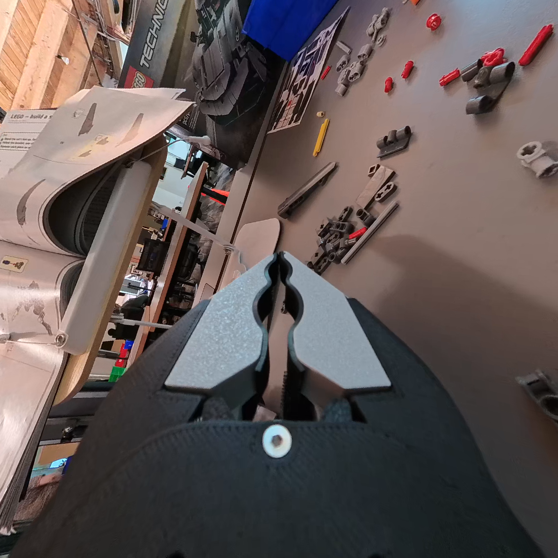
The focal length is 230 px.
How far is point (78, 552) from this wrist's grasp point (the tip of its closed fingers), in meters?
0.133

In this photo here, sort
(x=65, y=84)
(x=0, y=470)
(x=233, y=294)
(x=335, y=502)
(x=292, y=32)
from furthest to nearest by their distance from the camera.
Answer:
(x=65, y=84) > (x=292, y=32) > (x=0, y=470) > (x=233, y=294) > (x=335, y=502)

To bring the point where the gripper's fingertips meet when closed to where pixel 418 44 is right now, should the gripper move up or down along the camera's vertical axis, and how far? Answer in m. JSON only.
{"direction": "up", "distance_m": 0.170}

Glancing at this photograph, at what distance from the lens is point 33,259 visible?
0.240 m

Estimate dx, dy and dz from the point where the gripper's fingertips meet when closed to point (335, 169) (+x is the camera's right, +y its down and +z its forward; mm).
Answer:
(57, -94, 83)

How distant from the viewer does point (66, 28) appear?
433.8 cm

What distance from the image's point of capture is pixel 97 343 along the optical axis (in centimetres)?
24.2

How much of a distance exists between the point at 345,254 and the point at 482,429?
0.411 feet

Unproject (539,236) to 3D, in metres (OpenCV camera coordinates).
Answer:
(0.108, -0.017, 0.097)

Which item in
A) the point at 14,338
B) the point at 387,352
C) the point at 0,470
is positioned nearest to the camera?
the point at 387,352

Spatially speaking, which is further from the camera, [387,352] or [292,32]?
[292,32]

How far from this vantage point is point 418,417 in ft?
0.187

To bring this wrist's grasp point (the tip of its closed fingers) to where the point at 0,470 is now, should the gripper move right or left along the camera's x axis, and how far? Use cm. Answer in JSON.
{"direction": "left", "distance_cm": 25.2}

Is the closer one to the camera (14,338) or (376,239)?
(376,239)

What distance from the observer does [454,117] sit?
0.144 m

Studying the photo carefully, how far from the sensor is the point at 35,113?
34.5cm

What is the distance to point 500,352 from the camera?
0.097 meters

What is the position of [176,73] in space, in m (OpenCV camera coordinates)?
(-0.194, -0.388, 0.442)

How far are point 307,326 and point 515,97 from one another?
15.8cm

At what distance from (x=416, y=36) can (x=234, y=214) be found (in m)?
0.390

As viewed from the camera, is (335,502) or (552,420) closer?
(335,502)

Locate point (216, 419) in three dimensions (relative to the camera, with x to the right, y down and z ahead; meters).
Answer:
(-0.015, 0.034, 0.056)

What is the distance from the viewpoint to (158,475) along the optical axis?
4.5 cm

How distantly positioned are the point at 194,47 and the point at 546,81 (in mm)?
554

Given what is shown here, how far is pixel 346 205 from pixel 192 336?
0.177m

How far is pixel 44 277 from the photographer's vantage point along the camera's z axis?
0.229 metres

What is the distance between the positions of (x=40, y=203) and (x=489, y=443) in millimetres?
334
